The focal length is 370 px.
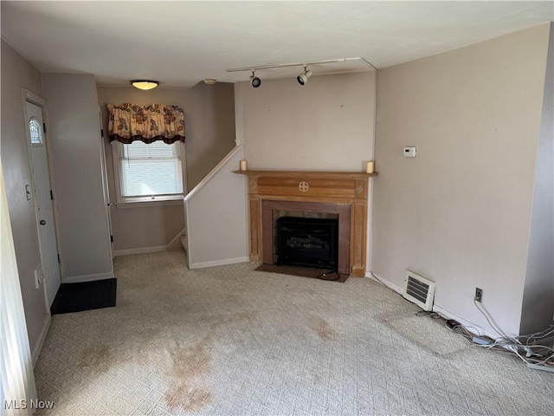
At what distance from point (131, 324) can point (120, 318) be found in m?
0.19

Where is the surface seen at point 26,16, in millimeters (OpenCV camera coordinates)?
(-1456, -1114, 2133)

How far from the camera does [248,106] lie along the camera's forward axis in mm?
4547

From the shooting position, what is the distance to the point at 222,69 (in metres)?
3.76

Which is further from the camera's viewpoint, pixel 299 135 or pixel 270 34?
pixel 299 135

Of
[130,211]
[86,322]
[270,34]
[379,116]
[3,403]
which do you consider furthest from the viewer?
[130,211]

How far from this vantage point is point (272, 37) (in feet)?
8.65

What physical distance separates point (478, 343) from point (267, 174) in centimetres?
278

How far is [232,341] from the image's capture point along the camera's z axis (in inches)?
115

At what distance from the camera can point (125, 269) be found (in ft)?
15.4

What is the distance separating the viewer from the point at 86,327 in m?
3.18

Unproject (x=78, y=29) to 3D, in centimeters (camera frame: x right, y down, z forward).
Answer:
(-129, -115, 238)

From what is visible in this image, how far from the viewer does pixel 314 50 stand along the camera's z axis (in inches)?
120

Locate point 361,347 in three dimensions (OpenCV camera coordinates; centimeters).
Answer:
(65, 107, 282)

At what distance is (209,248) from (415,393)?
120 inches

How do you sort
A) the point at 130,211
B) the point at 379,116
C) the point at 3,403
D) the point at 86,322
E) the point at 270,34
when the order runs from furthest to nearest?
the point at 130,211 → the point at 379,116 → the point at 86,322 → the point at 270,34 → the point at 3,403

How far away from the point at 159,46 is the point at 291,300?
2.55m

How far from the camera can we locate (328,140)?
14.0 ft

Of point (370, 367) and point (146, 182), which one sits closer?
point (370, 367)

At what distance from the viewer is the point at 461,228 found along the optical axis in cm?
303

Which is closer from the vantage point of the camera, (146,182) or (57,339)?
(57,339)

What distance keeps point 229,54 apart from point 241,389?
2.58 m

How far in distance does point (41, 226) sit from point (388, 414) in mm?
3401
